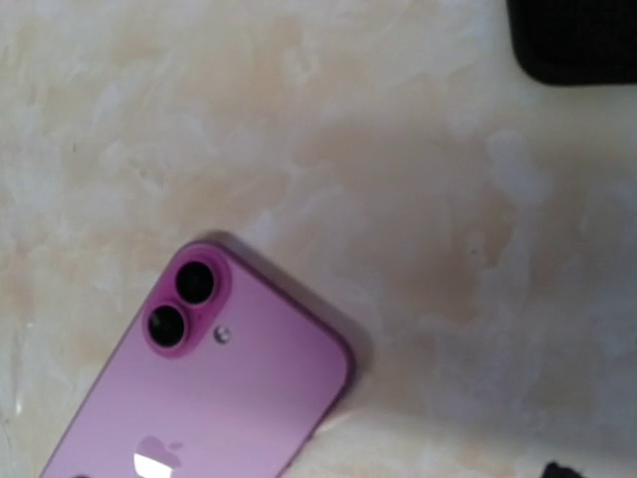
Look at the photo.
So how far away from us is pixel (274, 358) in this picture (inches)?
The depth is 6.3 inches.

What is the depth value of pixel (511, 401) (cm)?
14.3 centimetres.

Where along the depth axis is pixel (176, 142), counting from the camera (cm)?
Pixel (176, 142) sits about 17.8 centimetres away.

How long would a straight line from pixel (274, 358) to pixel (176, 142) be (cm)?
Estimated: 8.4 centimetres.

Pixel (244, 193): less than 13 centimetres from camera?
no

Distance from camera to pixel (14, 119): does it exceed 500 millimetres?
no

